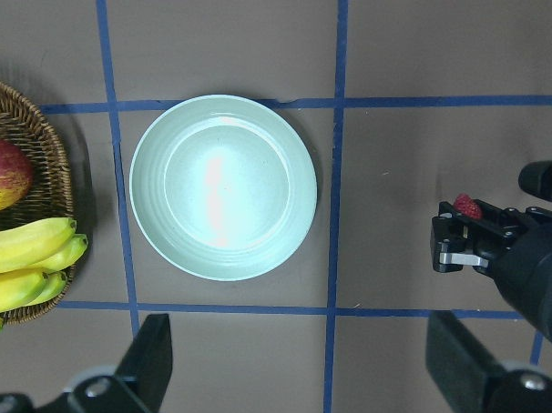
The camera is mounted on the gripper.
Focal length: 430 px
From the camera's own point of view, is the red strawberry @ [464, 204] toward its left or right?
Answer:
Right
Would cropping away the right half of the photo leave the red strawberry @ [464, 204] in it?
Answer:
No
